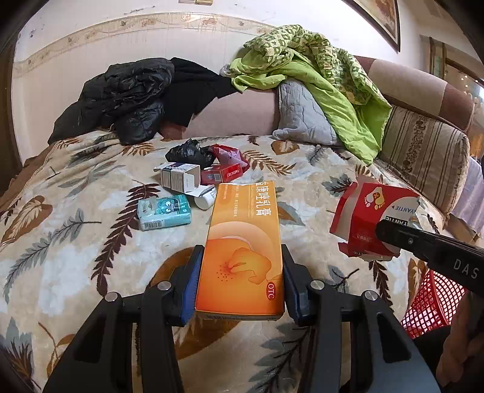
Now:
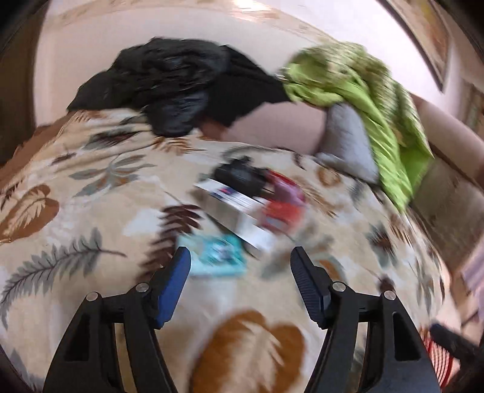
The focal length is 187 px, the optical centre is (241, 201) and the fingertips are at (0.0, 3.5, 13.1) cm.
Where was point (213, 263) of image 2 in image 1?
[164, 214]
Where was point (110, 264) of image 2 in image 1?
[90, 230]
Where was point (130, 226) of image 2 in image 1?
[104, 203]
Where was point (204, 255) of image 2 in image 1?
[157, 209]
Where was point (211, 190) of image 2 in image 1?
[164, 167]
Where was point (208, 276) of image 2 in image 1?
[160, 224]
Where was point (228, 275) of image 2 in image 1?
[177, 221]
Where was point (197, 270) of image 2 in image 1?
[151, 220]
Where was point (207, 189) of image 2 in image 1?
[162, 167]
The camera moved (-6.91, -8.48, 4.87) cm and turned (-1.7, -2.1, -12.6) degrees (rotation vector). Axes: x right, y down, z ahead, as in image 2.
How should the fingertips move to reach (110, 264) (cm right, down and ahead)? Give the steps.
Same point in image 1: (90, 230)
Lens distortion: too large to triangulate
Depth ≈ 16.4 cm
Right of the camera ≈ -14.8 cm
Down from the camera ≈ 7.2 cm
Offset = (right, down, depth) - fingertips = (-14.8, 7.2, 16.4) - (0.0, 3.5, 13.1) = (-14.8, 3.7, 3.3) cm
Is that point where the fingertips would close? no
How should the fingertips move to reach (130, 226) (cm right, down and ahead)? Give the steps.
Same point in image 1: (104, 203)
Lens distortion: too large to triangulate
Depth ≈ 20.7 cm
Right of the camera ≈ -14.1 cm
Down from the camera ≈ 3.2 cm
Offset = (right, down, depth) - fingertips = (-14.1, 3.2, 20.7) - (0.0, 3.5, 13.1) = (-14.1, -0.3, 7.6) cm
Is that point where the fingertips would close? no
